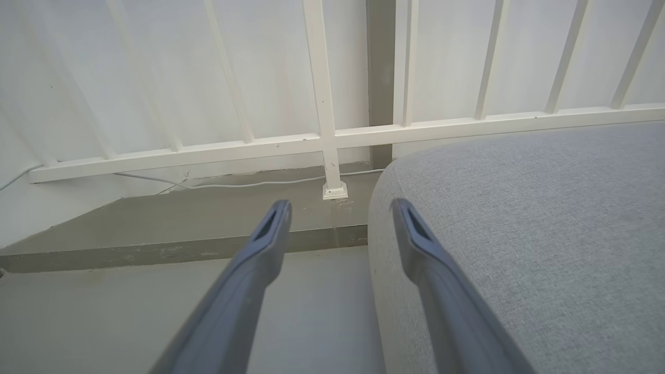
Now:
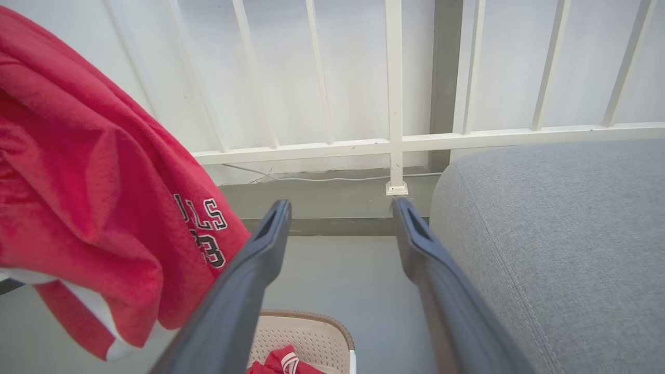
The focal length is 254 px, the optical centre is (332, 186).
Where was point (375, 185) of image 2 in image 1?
[311, 188]
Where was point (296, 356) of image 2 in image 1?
out of view
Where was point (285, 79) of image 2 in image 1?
[192, 62]
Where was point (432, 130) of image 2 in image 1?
[371, 122]
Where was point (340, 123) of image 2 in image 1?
[267, 116]
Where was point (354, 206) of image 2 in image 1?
hidden
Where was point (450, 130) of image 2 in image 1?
[390, 121]
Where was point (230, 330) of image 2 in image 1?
on the gripper
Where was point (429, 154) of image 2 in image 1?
[370, 149]
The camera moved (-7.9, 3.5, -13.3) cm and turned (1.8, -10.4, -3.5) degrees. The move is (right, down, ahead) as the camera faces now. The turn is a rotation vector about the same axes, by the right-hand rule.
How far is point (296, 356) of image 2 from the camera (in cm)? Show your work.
Same point in image 1: out of view, so can't triangulate
Estimated depth ≈ 46.5 cm
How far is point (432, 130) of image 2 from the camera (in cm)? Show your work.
Same point in image 1: (371, 122)
Lens distortion: small
Corrected for the turn = (371, 122) rotated by (-1.8, 10.4, 3.5) degrees = (423, 132)
Shift in x = 423 − 432 = -9 px, too small to triangulate
Estimated depth ≈ 91.2 cm
